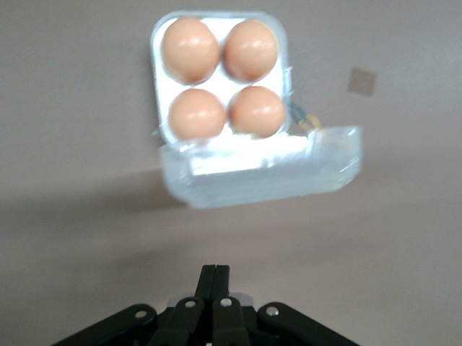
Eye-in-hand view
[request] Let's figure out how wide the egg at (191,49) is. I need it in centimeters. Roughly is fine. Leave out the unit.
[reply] 4
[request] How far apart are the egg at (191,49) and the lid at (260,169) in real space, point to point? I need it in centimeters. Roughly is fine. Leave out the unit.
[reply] 9
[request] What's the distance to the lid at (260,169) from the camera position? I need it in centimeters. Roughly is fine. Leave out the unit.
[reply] 20
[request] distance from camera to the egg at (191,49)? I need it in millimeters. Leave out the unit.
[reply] 186
